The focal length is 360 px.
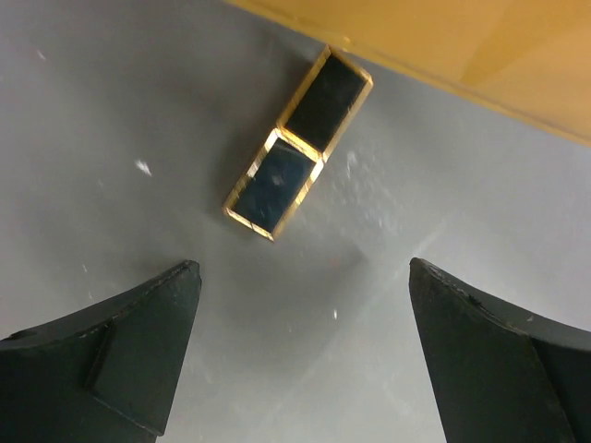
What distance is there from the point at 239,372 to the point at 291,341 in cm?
2.7

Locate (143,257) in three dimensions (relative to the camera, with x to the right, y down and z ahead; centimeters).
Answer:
(-6.4, 1.4, 14.6)

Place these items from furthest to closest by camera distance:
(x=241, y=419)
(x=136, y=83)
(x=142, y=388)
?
(x=241, y=419), (x=136, y=83), (x=142, y=388)

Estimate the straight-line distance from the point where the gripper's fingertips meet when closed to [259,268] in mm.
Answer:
22

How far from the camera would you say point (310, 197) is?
0.16 m

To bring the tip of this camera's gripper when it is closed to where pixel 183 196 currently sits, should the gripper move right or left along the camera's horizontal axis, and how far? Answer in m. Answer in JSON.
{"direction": "left", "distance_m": 0.049}

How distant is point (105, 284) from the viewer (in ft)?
0.47

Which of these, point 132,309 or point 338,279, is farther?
point 338,279

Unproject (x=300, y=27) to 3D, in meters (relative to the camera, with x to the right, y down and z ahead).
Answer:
(0.000, -0.081, 0.148)

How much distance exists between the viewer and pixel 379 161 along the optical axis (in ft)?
0.55

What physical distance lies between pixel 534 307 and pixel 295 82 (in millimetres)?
181

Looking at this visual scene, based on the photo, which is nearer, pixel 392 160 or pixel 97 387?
pixel 97 387

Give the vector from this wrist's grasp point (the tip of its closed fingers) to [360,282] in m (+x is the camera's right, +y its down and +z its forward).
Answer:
(0.028, 0.010, 0.024)

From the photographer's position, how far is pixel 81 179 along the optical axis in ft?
0.45

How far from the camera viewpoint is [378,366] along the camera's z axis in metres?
0.18

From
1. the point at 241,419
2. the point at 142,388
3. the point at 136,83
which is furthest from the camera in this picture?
the point at 241,419

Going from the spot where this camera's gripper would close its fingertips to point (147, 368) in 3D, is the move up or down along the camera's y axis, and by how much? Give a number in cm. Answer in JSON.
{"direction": "down", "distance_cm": 2.2}

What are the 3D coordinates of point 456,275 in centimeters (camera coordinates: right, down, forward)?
(8.1, 2.8, 18.7)

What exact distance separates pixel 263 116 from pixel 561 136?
0.16 metres

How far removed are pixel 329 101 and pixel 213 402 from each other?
0.456ft

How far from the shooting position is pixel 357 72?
5.40 inches

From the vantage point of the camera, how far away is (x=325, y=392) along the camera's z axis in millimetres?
176

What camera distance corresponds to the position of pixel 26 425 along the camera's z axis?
2.45 inches

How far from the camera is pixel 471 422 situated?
0.09 m

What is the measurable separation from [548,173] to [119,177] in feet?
0.70

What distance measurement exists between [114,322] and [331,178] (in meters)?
0.11

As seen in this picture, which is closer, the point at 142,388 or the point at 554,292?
the point at 142,388
